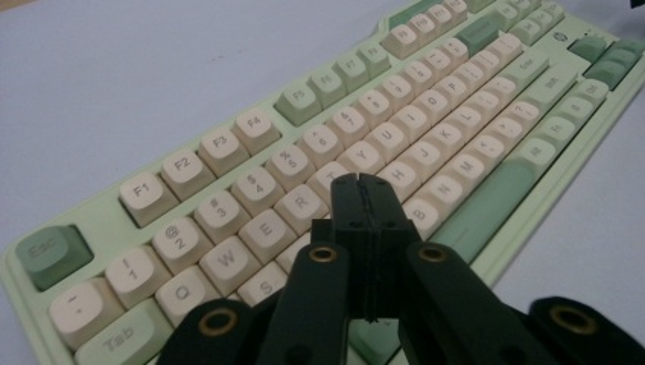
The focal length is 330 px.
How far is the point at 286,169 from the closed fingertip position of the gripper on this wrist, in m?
0.045

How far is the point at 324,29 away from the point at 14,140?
22.6 cm

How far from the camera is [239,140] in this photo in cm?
15.7

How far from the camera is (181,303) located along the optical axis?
4.61 inches

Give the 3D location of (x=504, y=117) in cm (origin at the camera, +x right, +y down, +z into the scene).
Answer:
(9.8, -3.5, 17.7)

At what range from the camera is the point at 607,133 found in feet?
0.692

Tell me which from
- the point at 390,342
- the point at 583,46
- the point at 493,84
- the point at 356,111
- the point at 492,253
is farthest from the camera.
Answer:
the point at 583,46

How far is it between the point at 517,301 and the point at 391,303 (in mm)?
106

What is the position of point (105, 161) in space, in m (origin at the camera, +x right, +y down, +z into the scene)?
(-0.127, -0.012, 0.191)

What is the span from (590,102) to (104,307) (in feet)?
0.854

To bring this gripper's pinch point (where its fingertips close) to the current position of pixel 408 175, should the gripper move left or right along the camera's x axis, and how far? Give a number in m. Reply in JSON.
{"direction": "right", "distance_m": 0.030}

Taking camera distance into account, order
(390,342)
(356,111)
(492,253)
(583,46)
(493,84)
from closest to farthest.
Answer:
(390,342), (492,253), (356,111), (493,84), (583,46)

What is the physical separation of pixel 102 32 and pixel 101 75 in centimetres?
5.8

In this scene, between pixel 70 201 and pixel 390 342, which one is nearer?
pixel 390 342

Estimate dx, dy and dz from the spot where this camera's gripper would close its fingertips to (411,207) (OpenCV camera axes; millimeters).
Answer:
(29, 3, 30)

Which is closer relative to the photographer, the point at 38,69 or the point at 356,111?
the point at 356,111

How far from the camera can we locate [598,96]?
190mm

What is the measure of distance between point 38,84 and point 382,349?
0.909 ft

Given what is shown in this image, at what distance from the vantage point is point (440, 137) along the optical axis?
16.7 cm

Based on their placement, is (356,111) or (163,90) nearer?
(356,111)

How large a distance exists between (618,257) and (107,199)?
243 mm

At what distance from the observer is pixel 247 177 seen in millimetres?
143

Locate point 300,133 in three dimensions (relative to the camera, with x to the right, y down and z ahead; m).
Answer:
(-0.011, -0.025, 0.168)

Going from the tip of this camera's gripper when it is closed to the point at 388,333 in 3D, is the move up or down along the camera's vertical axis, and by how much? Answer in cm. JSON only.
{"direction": "down", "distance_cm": 4.4}

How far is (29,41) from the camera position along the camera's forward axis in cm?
25.6

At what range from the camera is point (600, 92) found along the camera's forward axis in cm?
19.2

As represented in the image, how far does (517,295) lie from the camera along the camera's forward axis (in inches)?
5.96
